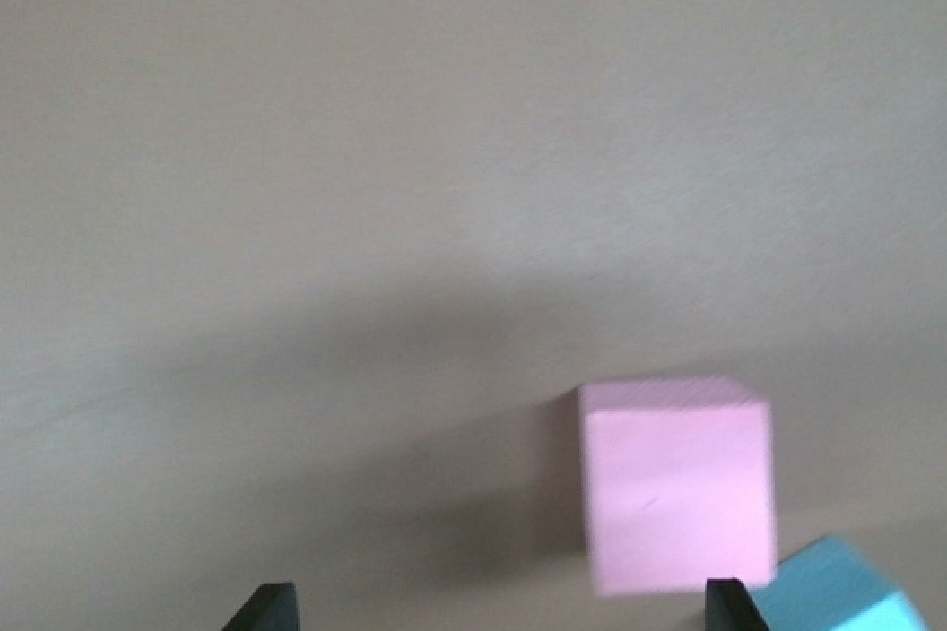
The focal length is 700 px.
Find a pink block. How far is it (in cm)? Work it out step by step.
Location: (678, 449)
Opposite edges: (585, 489), (772, 481)
Size in pixels = sqrt((772 - 585)^2 + (489 - 481)^2) = 187 px
Actual size ≈ 6.2 cm
Distance from the camera = focal length * actual size / size in pixels = 700 * 6.2 / 187 = 23.2 cm
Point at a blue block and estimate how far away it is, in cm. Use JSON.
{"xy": [829, 610], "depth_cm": 24.8}
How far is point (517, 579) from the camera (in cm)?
29.3
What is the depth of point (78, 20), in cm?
27.5
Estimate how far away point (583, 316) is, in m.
0.284
